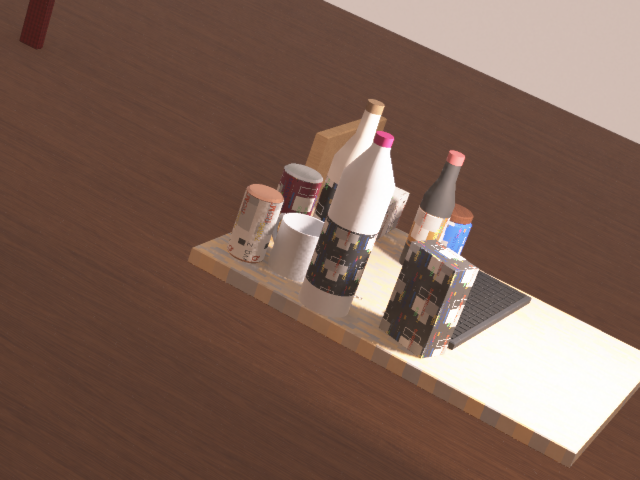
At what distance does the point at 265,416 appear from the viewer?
3.455 meters

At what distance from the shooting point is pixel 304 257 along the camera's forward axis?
2.486 m

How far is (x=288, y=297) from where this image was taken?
243.2 cm

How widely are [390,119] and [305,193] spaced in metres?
3.394

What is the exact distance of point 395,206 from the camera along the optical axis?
281.5cm

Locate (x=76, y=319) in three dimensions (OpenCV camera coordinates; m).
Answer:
(-0.591, 0.193, 3.585)

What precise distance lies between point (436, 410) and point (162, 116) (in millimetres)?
1823

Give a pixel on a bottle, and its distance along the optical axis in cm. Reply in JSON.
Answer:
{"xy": [350, 231], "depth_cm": 235.7}

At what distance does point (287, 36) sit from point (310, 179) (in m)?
4.108

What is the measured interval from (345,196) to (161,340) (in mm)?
1389

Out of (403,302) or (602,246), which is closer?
(403,302)

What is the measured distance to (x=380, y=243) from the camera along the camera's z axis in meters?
2.791

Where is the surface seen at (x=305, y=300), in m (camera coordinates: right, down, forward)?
(-0.024, 0.099, 2.421)

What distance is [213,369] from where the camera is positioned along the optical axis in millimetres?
3581

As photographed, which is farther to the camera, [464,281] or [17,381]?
[17,381]

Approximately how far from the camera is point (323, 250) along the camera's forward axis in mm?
2387

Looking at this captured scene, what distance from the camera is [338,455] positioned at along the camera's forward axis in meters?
3.401

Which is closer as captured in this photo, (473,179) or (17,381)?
(17,381)
